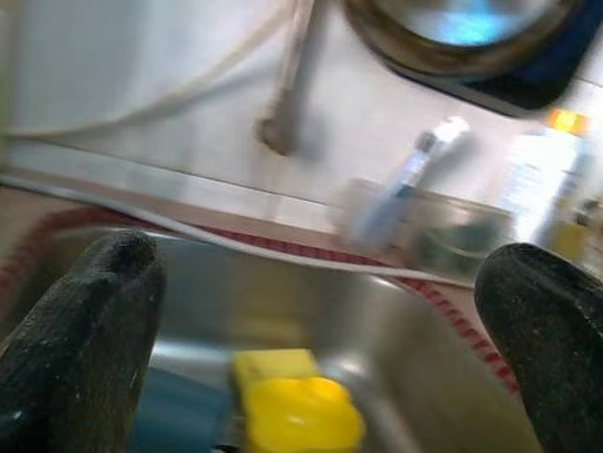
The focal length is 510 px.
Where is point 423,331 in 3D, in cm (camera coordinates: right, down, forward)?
(13.0, 11.2, 54.1)

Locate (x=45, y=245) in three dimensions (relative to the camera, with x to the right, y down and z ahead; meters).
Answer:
(-0.218, 0.016, 0.419)

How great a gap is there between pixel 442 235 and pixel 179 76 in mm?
341

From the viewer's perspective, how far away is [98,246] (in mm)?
90

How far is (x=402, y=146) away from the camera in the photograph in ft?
2.081

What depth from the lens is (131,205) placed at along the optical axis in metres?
0.542

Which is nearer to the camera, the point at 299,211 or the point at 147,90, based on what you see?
the point at 147,90

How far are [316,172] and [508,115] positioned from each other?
26.0 centimetres

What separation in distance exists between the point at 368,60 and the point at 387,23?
2.63 inches

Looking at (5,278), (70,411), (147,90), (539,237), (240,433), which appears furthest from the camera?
(539,237)

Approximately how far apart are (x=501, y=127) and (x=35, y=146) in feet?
1.850

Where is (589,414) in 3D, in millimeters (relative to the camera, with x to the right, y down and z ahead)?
(40, 26, 71)

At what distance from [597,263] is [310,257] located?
430 mm

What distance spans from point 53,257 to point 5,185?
11.3 centimetres

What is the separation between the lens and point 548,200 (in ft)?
1.942

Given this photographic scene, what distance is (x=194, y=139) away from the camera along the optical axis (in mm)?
574

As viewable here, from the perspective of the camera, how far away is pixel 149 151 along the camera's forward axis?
1.864ft

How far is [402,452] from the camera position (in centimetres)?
50.9

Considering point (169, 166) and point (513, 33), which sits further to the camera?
point (169, 166)

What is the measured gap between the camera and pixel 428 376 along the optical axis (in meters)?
0.517

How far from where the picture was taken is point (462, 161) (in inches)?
25.98

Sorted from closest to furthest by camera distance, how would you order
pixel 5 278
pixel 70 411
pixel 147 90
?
pixel 70 411 < pixel 5 278 < pixel 147 90

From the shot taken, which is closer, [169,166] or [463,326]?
[463,326]
